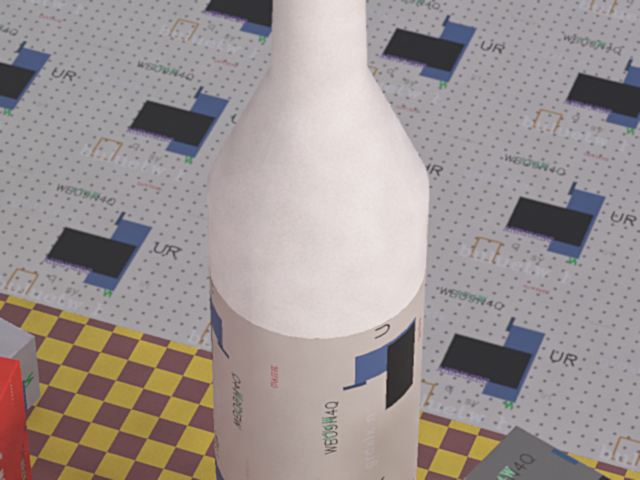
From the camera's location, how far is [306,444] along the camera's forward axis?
0.97 meters

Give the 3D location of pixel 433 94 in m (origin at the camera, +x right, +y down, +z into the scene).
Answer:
(0.111, -0.142, 2.670)

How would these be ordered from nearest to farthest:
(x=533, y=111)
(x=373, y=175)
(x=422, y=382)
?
(x=373, y=175) < (x=422, y=382) < (x=533, y=111)

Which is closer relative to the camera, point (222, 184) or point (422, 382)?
point (222, 184)

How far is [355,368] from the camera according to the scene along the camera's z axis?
0.94 m

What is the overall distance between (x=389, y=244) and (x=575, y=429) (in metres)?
1.47

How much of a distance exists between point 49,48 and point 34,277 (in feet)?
1.05

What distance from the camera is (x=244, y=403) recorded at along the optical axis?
968 millimetres

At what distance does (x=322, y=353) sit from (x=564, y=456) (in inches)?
4.34

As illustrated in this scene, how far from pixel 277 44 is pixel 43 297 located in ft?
5.28

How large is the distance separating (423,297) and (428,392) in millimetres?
1432

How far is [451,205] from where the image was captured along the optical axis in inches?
100.67

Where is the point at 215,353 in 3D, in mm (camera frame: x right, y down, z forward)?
(-37, 40, 974)

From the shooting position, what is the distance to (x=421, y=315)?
0.96m

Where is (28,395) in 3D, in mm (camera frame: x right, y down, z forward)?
(-118, 63, 1103)

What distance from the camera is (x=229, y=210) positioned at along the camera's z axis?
0.91 m

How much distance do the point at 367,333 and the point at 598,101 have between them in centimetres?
175.6

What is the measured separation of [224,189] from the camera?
917 millimetres

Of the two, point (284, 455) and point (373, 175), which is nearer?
point (373, 175)

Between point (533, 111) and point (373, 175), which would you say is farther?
point (533, 111)

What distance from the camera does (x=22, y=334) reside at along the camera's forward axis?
1087 mm

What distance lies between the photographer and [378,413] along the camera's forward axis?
0.97 metres

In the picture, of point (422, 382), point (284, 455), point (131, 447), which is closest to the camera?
point (284, 455)
